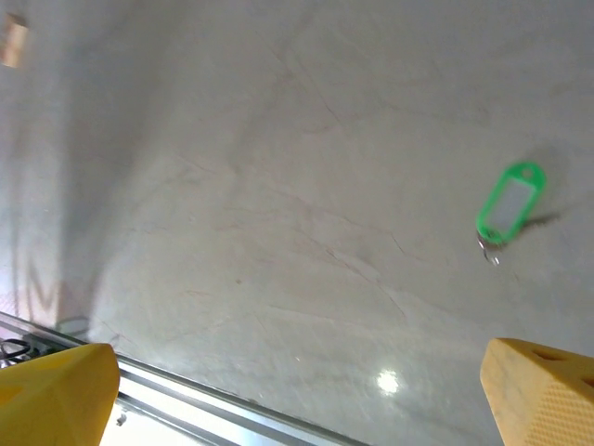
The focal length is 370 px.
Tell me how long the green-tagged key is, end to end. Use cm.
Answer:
5.1 centimetres.
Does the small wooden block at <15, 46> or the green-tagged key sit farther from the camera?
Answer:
The small wooden block.
